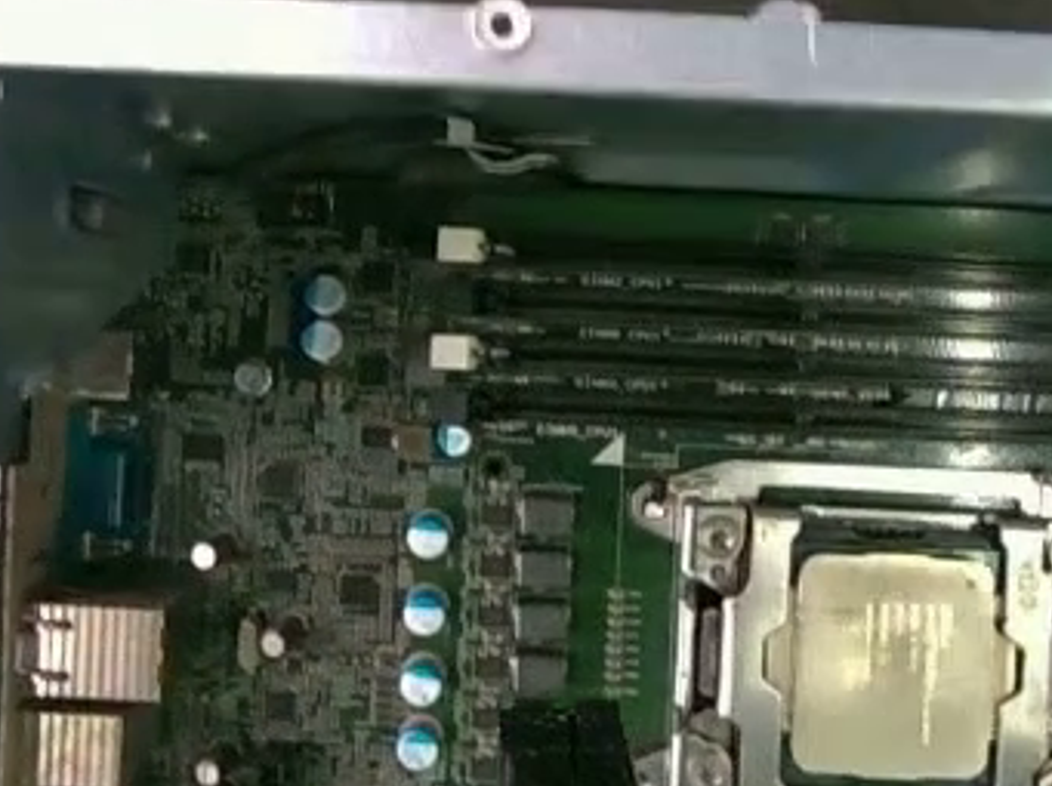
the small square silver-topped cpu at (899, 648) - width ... 0.043 meters
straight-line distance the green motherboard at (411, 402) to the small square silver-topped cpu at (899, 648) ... 0.106 meters
